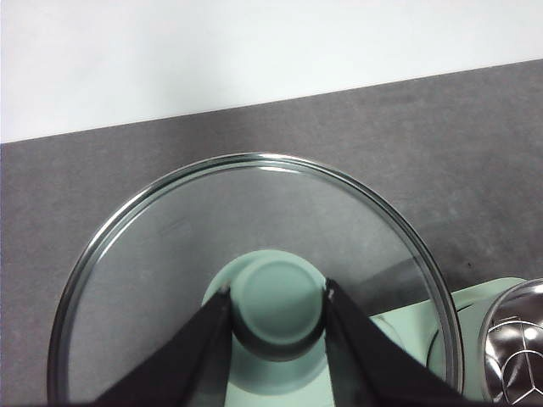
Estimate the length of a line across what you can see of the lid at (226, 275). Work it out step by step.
Physical size ≈ 14.7 cm
Opposite edges: (69, 280), (437, 269)
Size in the image = √((437 - 69)² + (280 - 269)²) = 368 px
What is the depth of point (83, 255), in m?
0.150
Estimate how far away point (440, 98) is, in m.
0.577
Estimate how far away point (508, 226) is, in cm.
49.1
